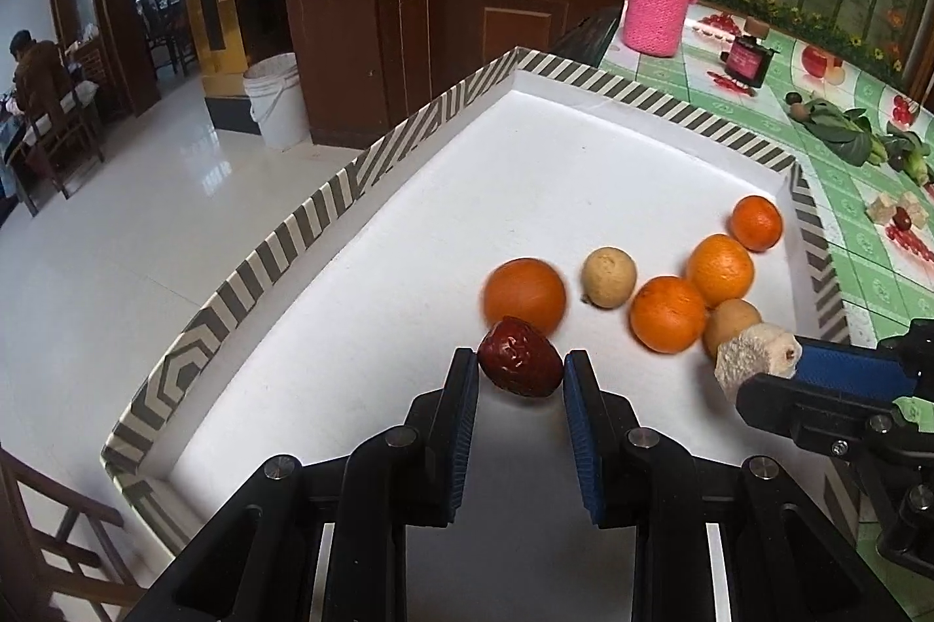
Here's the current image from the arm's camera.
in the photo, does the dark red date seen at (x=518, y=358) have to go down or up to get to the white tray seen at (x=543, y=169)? Up.
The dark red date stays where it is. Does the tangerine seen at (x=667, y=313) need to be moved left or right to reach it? Left.
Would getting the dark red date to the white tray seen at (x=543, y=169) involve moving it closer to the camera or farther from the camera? Farther.
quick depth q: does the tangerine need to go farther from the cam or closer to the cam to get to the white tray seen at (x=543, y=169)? Farther.
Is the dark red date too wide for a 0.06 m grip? No.
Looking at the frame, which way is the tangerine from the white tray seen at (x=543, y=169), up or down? Down.
